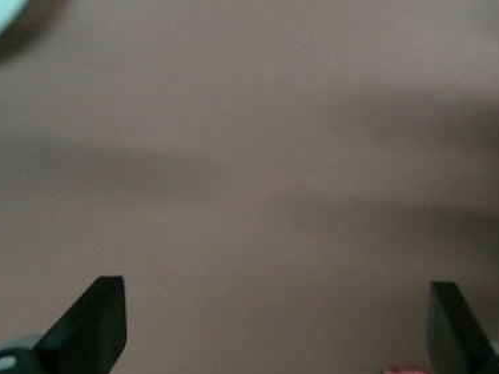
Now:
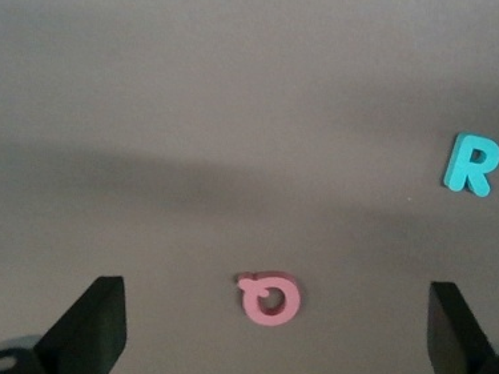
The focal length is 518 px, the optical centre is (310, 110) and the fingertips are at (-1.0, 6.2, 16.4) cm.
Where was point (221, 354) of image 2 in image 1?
out of view
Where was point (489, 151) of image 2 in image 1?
out of view
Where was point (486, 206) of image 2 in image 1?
out of view
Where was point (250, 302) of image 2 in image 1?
out of view
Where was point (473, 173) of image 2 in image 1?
out of view
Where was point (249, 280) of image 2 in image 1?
[393, 373]
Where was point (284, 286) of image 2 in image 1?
out of view
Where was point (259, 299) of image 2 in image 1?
out of view
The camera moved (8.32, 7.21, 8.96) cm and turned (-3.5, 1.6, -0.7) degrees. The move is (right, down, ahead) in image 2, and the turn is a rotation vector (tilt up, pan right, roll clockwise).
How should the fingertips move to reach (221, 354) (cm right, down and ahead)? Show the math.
Same point in image 1: out of view, so can't triangulate
Estimated depth ≈ 31.2 cm
Right of the camera = (x - centre x) * depth / focal length = (221 - 310) * 31.2 / 518 = -5.4 cm
Down from the camera = (y - centre y) * depth / focal length = (354 - 110) * 31.2 / 518 = 14.7 cm
From the fingertips = (right, down, depth) - fingertips = (-5.4, 14.7, 31.2) - (-1.0, 6.2, 16.4) = (-4.4, 8.5, 14.8) cm
Between the fingers? no
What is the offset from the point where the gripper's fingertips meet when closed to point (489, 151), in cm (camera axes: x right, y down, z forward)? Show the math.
Same point in image 1: out of view, so can't triangulate
Estimated depth ≈ 29.1 cm
Right of the camera = (x - centre x) * depth / focal length = (489 - 310) * 29.1 / 518 = 10.1 cm
Down from the camera = (y - centre y) * depth / focal length = (151 - 110) * 29.1 / 518 = 2.3 cm
From the fingertips = (right, down, depth) - fingertips = (10.1, 2.3, 29.1) - (-1.0, 6.2, 16.4) = (11.1, -3.9, 12.7) cm
Between the fingers? no
